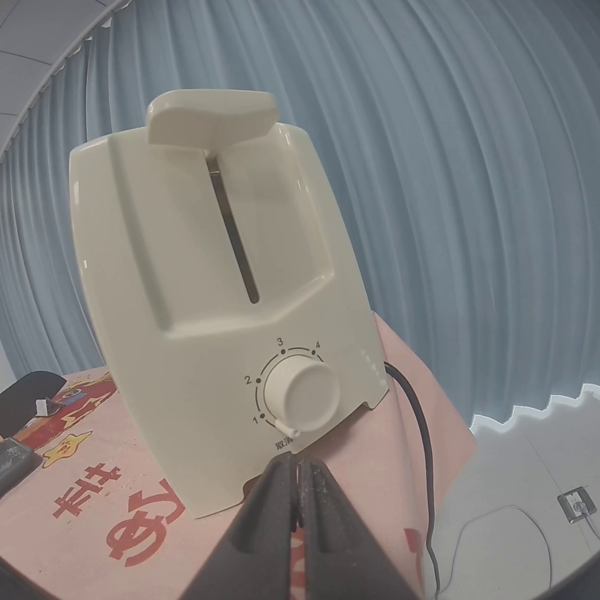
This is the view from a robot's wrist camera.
> Estimate the knob's real width, not how big it looks in the image. No need to be exact. Answer in a sentence.
The width across the knob works out to 29 millimeters.
> Give me the range from the camera to the knob. No need to be exact. Answer in a sentence.
The knob sits 90 millimeters from the camera.
